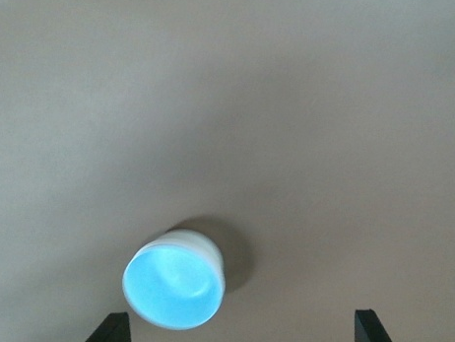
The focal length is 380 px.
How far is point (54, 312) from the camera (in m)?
0.566
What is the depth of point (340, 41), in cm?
38.2
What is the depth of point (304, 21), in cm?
37.8
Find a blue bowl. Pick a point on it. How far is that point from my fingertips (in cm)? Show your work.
Where the fingertips would meet: at (243, 316), depth ≈ 16.4 cm
Blue bowl: at (174, 285), depth ≈ 48.4 cm
Forward = object depth - fingertip depth = 48.4 - 16.4 = 32.0 cm
Right of the fingertips ≈ -10.8 cm
Down from the fingertips ≈ 7.7 cm
Total distance = sqrt(forward^2 + right^2 + down^2) = sqrt(32.0^2 + (-10.8)^2 + 7.7^2) = 34.6 cm
